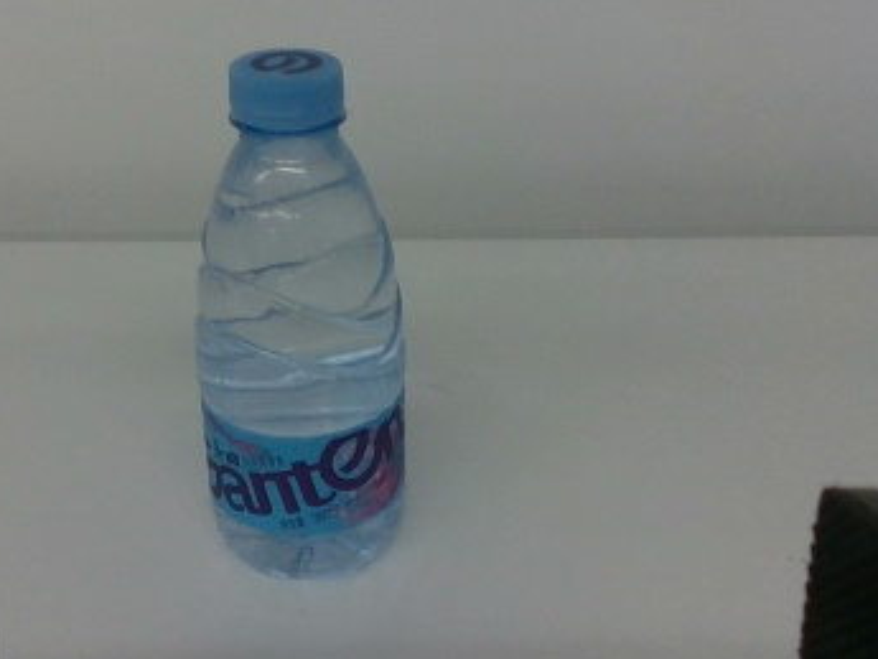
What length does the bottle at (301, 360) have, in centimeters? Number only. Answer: 16.1
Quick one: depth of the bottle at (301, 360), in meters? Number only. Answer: 0.319
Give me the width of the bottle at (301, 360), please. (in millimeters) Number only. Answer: 58
